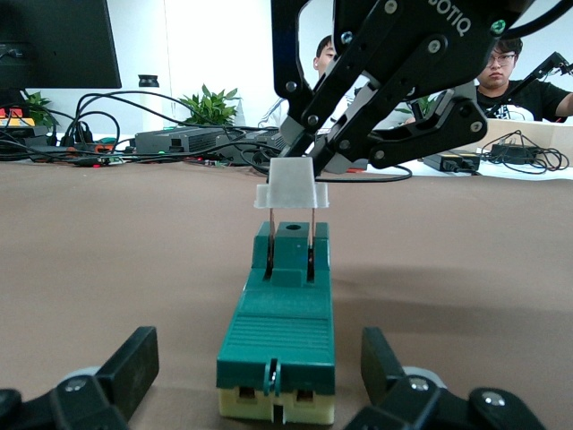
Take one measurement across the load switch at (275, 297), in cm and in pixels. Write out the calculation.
Real size ≈ 11.3 cm
Endpoints: (275, 158), (275, 411)
Size in pixels = 411 - 158 = 253 px
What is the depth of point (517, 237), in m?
0.328
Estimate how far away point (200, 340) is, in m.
0.179
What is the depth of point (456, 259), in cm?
27.9
